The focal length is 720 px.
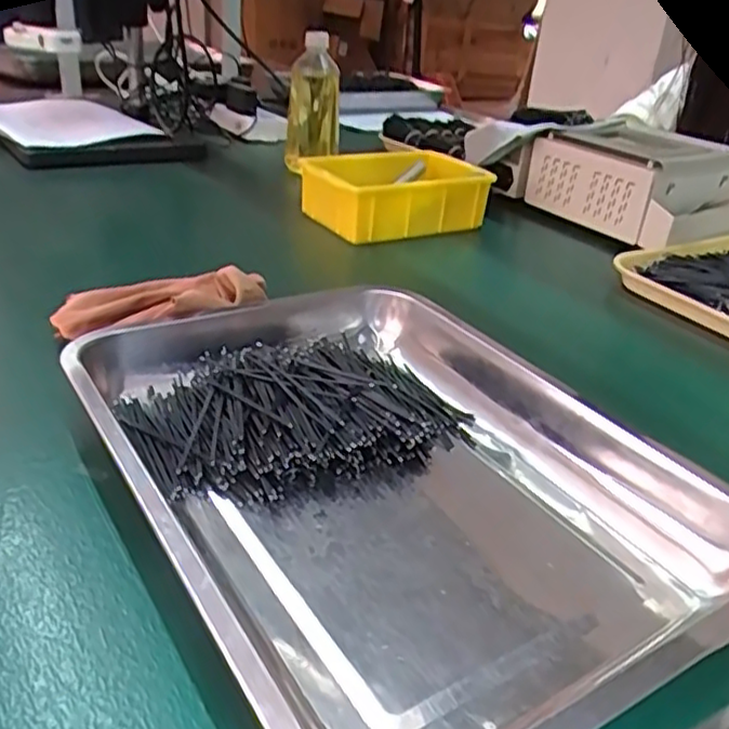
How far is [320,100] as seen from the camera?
95.6 cm

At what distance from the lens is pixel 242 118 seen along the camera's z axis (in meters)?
1.10

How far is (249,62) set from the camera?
4.913 feet

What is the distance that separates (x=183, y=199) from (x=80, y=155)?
182 millimetres

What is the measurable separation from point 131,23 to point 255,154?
268 mm

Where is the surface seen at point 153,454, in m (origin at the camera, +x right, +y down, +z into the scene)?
(-0.124, 0.053, 0.420)

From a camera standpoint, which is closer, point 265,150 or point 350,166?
point 350,166

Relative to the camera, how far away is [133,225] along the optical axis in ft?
3.38

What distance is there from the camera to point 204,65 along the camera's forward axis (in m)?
1.12

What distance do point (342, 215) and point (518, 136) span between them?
0.26 meters

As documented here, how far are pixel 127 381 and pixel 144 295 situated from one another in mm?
100

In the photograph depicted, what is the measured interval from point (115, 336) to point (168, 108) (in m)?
0.68

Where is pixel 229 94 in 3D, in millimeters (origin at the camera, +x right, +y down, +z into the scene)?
(-210, -421, 1116)

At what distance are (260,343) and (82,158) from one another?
0.53 metres

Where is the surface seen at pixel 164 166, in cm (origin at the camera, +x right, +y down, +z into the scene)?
(-25.8, -25.7, 92.7)

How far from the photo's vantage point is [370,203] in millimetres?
742

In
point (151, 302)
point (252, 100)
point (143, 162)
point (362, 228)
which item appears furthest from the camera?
point (252, 100)

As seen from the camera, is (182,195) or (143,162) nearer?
(143,162)

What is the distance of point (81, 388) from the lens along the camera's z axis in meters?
0.38

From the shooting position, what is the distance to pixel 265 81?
5.307 feet

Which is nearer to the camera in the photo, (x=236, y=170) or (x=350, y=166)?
(x=350, y=166)

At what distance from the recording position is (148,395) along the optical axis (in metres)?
0.45

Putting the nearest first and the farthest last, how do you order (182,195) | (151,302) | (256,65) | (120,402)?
1. (120,402)
2. (151,302)
3. (182,195)
4. (256,65)
